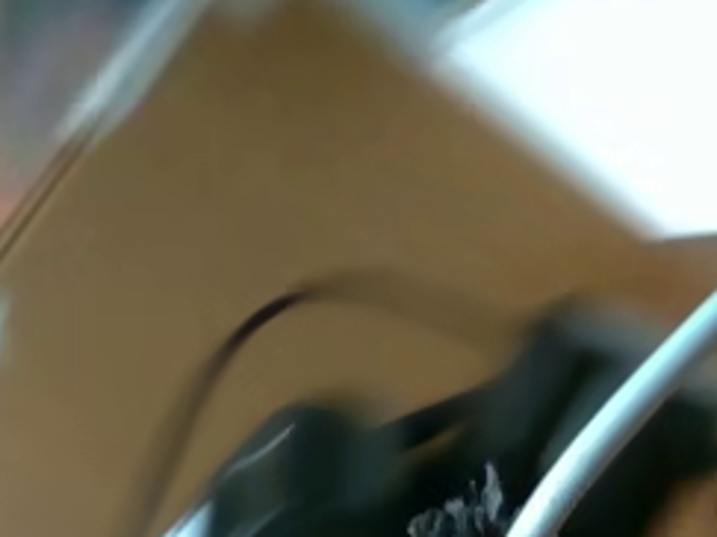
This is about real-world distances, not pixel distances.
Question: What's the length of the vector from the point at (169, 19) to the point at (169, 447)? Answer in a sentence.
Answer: I'd say 44.5 cm.

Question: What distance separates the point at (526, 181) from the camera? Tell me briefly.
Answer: About 111.1 cm.

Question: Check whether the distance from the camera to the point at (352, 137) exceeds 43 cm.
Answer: Yes

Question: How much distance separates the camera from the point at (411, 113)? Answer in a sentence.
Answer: The camera is 108.3 cm from the point at (411, 113).

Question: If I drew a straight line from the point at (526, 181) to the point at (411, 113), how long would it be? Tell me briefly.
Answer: roughly 15.7 cm

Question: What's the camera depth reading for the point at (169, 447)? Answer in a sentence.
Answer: The point at (169, 447) sits about 99.8 cm away.

